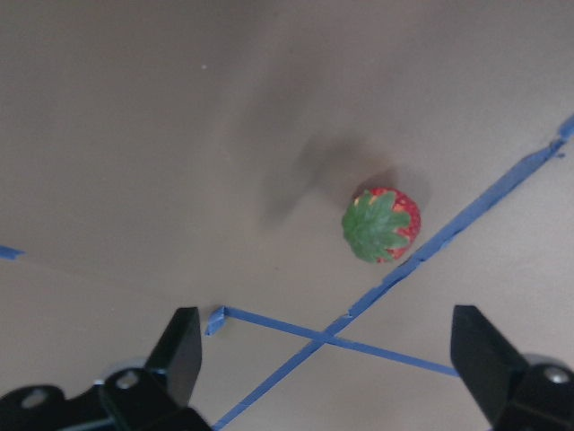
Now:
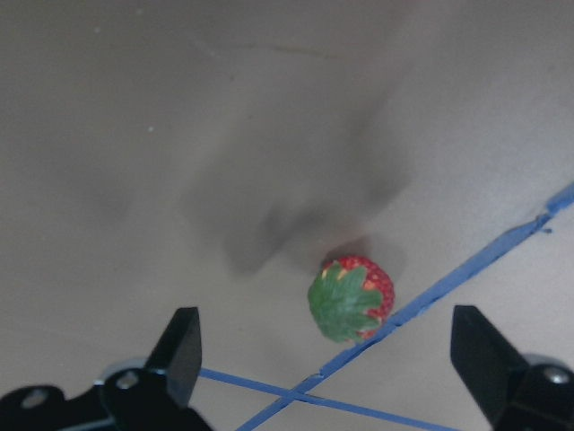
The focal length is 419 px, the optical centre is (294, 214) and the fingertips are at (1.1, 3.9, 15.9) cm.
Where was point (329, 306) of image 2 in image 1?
[362, 227]
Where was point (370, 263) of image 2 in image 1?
[398, 192]
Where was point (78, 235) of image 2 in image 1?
[134, 174]
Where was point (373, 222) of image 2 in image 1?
[400, 152]
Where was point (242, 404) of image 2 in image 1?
[275, 349]
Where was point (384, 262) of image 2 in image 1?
[410, 192]
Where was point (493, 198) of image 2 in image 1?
[509, 126]
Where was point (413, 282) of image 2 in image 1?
[437, 214]
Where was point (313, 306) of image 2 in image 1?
[347, 230]
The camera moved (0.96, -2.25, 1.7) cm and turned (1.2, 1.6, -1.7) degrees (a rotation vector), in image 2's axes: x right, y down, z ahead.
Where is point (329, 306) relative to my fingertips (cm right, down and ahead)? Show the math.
In image 1: (362, 227)
Lens distortion: small
Corrected for the turn = (362, 227) rotated by (-1.2, -1.6, 1.7) degrees = (350, 238)
Parallax in y = 238 - 306 = -68 px
Pixels from centre = 238 - 214 = 24 px
Depth = (focal length * move down - pixels from centre * move ahead) / parallax = (419 * (-2.25) - 24 * 1.7) / (-68) = (-942.75 - 40.8) / (-68) = -983.55 / (-68) = 14.5 cm
Right of the camera = (x - centre x) * depth / focal length = (329 - 294) * 14.5 / 419 = 1.2 cm
Down from the camera = (y - centre y) * depth / focal length = (306 - 214) * 14.5 / 419 = 3.2 cm
From the fingertips = (right, down, depth) - fingertips = (1.2, 3.2, 14.5) - (1.1, 3.9, 15.9) = (0.1, -0.7, -1.4) cm
If I closed now, would that point be between the fingertips? yes
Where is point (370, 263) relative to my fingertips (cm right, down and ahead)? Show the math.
In image 1: (398, 192)
Lens distortion: small
Corrected for the turn = (398, 192) rotated by (-1.2, -1.6, 1.7) degrees = (386, 204)
Parallax in y = 204 - 263 = -59 px
Pixels from centre = 204 - 214 = -10 px
Depth = (focal length * move down - pixels from centre * move ahead) / parallax = (419 * (-2.25) - (-10) * 1.7) / (-59) = (-942.75 - (-17)) / (-59) = -925.75 / (-59) = 15.7 cm
Right of the camera = (x - centre x) * depth / focal length = (370 - 294) * 15.7 / 419 = 2.8 cm
Down from the camera = (y - centre y) * depth / focal length = (263 - 214) * 15.7 / 419 = 1.8 cm
From the fingertips = (right, down, depth) - fingertips = (2.8, 1.8, 15.7) - (1.1, 3.9, 15.9) = (1.7, -2.1, -0.2) cm
If I closed now, would that point be between the fingertips? no
